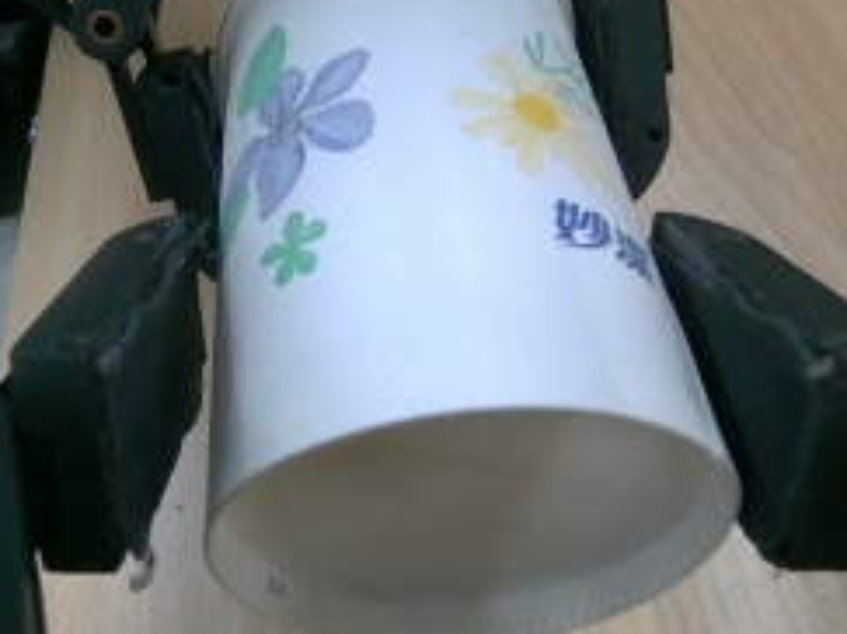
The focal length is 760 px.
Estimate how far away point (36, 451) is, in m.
0.07
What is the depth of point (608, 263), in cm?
7.1
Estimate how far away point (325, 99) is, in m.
0.08
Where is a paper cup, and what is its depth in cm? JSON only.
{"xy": [472, 478], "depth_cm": 6.5}
